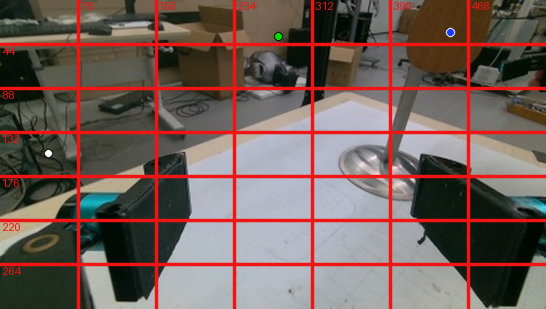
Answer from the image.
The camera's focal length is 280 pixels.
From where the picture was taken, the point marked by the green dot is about 328.4 cm away.
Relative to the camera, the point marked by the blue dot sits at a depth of 29.1 cm.
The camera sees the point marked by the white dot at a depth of 151.0 cm.
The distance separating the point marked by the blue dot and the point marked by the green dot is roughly 325.0 cm.
